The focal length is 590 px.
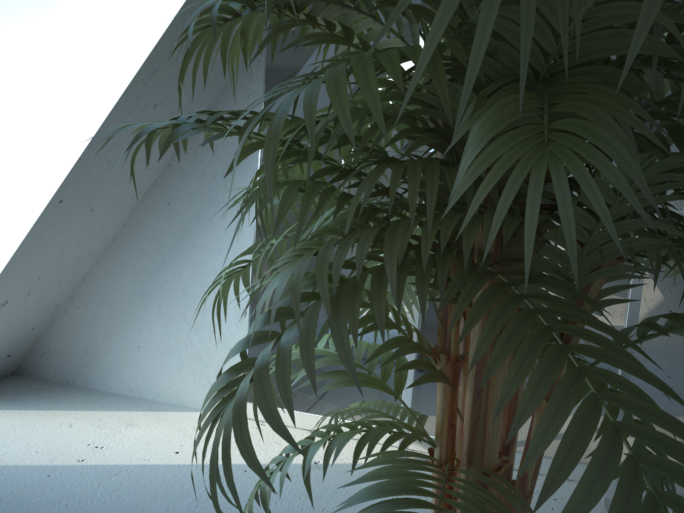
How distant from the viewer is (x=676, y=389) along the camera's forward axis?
2.26 meters

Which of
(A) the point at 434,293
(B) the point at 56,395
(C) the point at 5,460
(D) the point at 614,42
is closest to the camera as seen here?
(D) the point at 614,42

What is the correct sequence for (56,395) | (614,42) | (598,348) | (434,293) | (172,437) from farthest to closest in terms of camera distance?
(56,395) → (172,437) → (434,293) → (598,348) → (614,42)

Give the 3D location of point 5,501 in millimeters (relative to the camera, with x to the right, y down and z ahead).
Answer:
(-837, 611, 1474)

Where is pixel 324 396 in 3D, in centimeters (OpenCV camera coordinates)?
(-6, 48, 204)

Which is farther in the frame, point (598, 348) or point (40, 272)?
point (40, 272)

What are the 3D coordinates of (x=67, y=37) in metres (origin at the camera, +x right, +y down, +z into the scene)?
(-0.79, -0.63, 1.70)

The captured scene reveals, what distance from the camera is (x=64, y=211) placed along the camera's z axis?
73.2 inches

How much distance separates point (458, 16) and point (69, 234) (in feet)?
5.58

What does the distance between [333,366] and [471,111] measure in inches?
62.9

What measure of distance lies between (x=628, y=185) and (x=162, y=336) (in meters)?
2.02

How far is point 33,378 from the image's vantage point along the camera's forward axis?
2370 mm

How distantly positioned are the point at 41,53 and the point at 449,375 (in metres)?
1.61

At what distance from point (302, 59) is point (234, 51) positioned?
3.93 feet

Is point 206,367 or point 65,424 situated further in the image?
point 206,367

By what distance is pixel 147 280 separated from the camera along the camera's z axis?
2197mm

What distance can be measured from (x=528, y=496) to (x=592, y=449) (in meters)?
1.30

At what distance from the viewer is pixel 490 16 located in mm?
302

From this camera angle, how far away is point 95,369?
90.3 inches

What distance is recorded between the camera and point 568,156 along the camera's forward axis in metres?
0.42

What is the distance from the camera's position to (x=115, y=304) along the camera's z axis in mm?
2243

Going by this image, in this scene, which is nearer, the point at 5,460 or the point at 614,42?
the point at 614,42

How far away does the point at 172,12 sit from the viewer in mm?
1603
